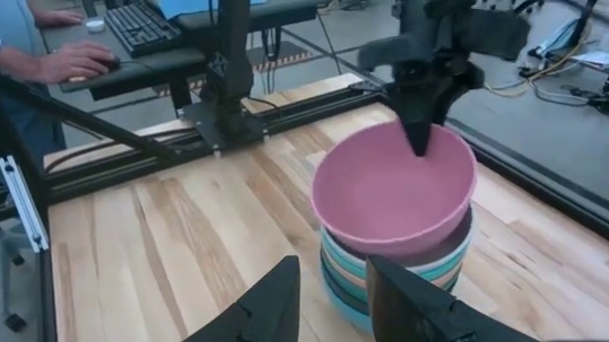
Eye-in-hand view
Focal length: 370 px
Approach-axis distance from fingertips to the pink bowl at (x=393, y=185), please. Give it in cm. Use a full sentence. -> The along-axis distance from the fingertips to the pink bowl at (x=393, y=185) works out to 30.3 centimetres.
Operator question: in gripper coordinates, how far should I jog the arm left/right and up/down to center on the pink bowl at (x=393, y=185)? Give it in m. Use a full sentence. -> In the gripper's own frame, pointing the fingers straight at the pink bowl at (x=393, y=185) calls for a shift of 0.099 metres right and 0.070 metres down.
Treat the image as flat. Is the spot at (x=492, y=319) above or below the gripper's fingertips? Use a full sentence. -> In the image, the spot at (x=492, y=319) is below the gripper's fingertips.
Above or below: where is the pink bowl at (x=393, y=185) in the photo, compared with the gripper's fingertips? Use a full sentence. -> The pink bowl at (x=393, y=185) appears above the gripper's fingertips in the photo.
